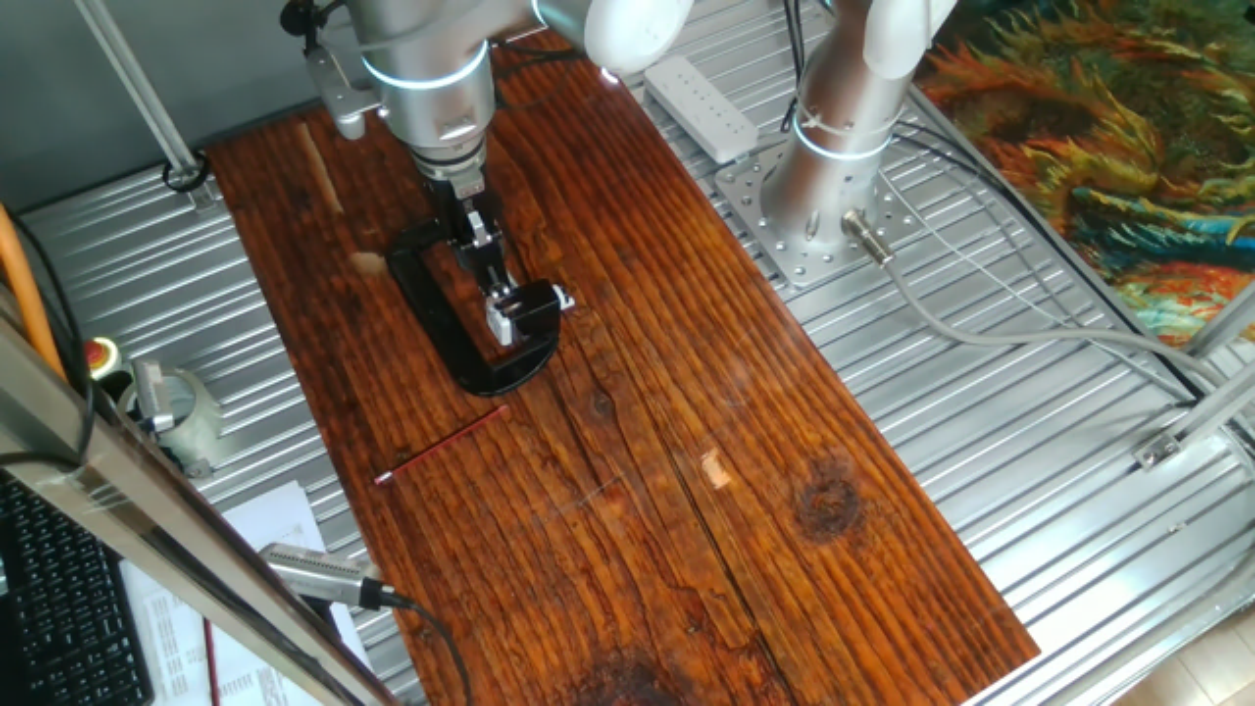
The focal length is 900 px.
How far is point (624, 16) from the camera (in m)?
0.639
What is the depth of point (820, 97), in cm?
105.3
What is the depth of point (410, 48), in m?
0.674
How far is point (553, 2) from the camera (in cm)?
66.4
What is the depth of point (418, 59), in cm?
68.5
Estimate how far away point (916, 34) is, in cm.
95.2
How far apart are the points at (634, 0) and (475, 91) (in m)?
0.171
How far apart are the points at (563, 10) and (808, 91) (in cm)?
48.8
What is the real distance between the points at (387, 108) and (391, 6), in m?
0.117
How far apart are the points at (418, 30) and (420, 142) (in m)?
0.119
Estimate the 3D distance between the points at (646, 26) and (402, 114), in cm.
21.8
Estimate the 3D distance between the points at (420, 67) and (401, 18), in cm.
4.6
